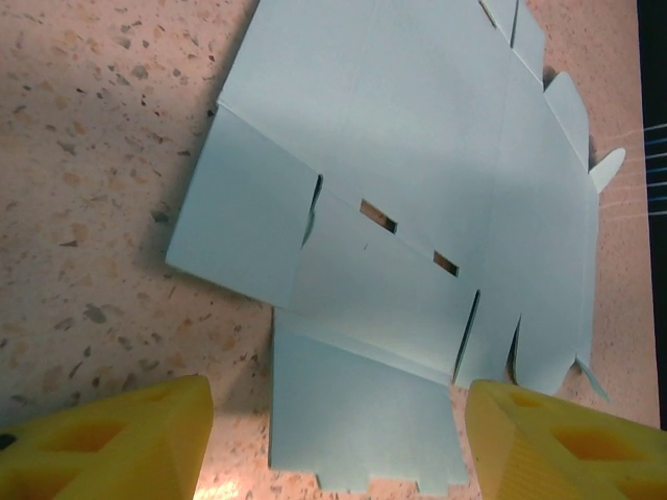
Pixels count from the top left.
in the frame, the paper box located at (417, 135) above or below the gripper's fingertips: Above.
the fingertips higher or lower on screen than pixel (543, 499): Higher.
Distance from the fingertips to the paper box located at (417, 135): 117mm.
